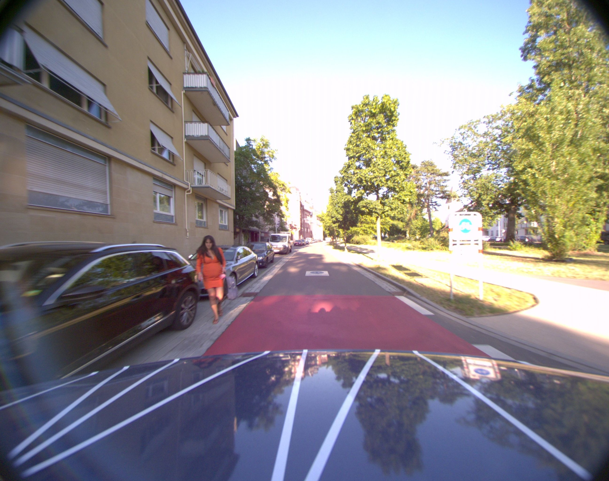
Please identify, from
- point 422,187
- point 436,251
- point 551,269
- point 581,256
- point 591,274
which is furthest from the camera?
point 422,187

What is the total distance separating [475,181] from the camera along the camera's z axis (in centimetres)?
3036

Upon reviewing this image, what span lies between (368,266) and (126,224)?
1125cm

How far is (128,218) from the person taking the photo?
8482 millimetres

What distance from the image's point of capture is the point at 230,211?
2066 centimetres

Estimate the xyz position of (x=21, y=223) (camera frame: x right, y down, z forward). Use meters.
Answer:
(-7.01, -0.48, 5.28)

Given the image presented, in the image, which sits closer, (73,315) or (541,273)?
(73,315)

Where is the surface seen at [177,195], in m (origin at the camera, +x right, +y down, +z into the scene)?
(-7.11, -2.64, 11.83)

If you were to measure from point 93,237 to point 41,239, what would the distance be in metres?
1.39

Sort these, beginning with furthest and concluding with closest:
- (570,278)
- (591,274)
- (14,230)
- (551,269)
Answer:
(551,269), (591,274), (570,278), (14,230)

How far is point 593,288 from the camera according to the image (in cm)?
587

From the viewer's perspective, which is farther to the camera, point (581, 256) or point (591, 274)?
point (581, 256)

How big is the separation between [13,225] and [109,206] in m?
2.73

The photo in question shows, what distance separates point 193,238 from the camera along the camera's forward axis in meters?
13.4

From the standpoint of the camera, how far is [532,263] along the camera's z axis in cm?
994

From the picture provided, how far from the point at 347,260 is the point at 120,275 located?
13.8 meters

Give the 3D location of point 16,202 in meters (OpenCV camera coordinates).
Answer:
(-6.98, -0.98, 5.16)

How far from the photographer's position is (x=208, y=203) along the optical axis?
619 inches

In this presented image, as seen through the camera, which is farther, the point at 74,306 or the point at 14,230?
the point at 14,230

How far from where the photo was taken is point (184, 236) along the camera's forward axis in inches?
492

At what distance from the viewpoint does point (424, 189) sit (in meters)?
58.4

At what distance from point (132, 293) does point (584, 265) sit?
1564cm

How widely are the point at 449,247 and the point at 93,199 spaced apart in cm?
2276
